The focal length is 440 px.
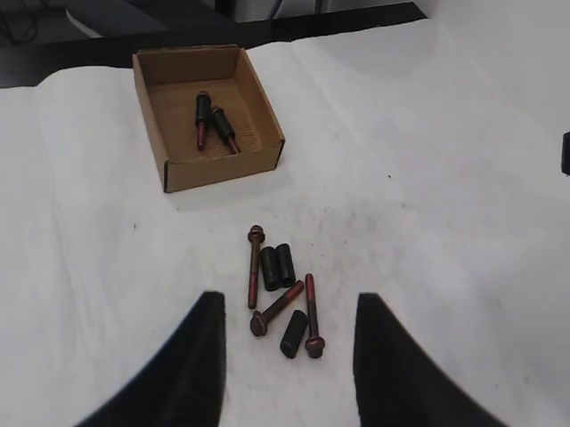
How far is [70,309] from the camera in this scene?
344 millimetres

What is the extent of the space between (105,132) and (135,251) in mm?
138

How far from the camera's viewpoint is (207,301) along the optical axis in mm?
109

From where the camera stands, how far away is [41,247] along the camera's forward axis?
37.1cm

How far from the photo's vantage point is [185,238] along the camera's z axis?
39.7cm

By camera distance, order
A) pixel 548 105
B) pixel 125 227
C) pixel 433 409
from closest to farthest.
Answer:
pixel 433 409
pixel 125 227
pixel 548 105

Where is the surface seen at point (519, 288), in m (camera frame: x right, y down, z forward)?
(0.231, 0.093, 0.439)

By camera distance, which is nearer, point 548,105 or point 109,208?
point 109,208

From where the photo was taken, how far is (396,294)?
41.2 cm

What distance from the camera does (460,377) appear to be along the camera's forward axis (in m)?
0.38

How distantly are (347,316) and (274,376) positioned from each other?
0.08 meters

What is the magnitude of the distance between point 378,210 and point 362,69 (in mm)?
221

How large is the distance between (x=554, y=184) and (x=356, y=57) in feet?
0.96

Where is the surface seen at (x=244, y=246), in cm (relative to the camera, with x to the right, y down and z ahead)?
(-3.8, 4.8, 40.7)

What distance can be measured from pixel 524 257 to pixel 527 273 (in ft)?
0.06

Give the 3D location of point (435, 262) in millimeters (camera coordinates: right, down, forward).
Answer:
(149, 68, 438)

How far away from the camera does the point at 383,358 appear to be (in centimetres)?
8.9

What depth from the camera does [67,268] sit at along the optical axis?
0.36m

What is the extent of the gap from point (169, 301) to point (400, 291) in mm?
210

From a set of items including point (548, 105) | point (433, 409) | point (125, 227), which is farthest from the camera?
point (548, 105)

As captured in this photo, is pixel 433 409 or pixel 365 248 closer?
pixel 433 409

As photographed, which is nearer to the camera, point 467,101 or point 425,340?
point 425,340

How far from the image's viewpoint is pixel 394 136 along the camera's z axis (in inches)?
20.83
